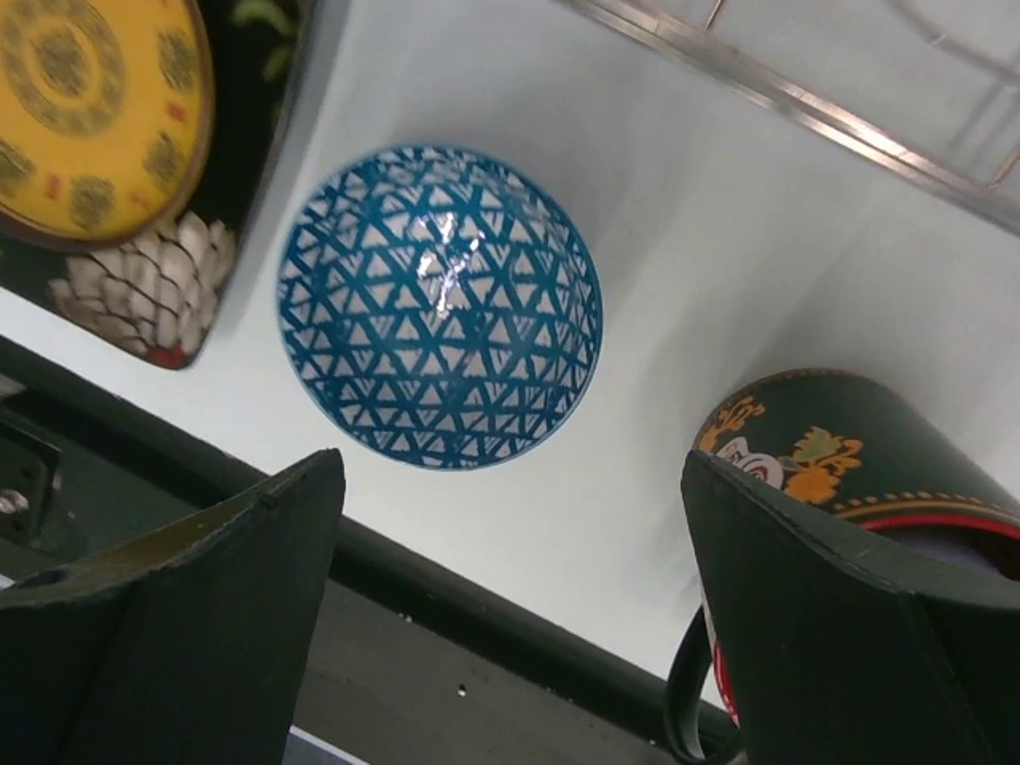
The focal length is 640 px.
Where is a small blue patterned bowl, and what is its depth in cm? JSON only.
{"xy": [380, 286], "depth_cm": 22.8}
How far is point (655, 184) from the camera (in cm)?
24.7
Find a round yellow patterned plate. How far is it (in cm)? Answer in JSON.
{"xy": [104, 78], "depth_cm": 25.7}
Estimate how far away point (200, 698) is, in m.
0.08
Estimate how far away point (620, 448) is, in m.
0.29
